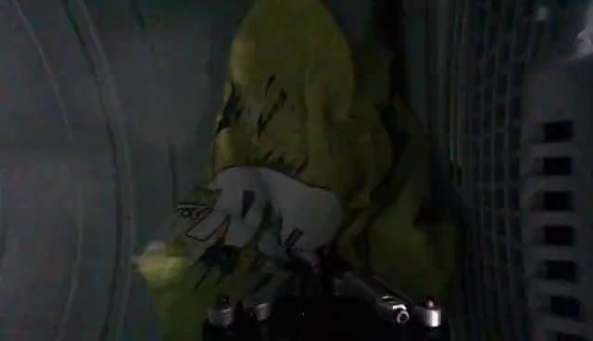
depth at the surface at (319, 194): 0.19 m
